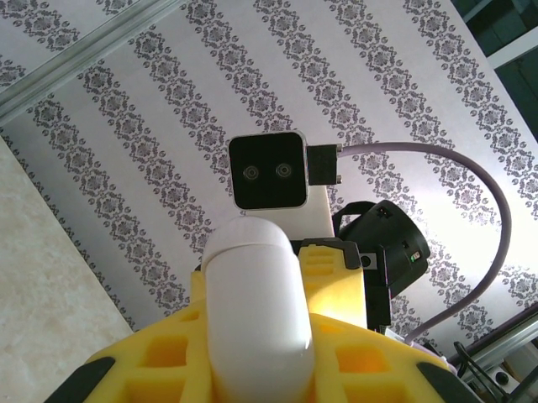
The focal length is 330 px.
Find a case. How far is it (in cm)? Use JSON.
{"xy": [257, 310], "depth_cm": 6.0}
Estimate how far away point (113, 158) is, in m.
0.719
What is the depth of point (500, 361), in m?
0.703
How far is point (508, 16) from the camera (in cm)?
231.7
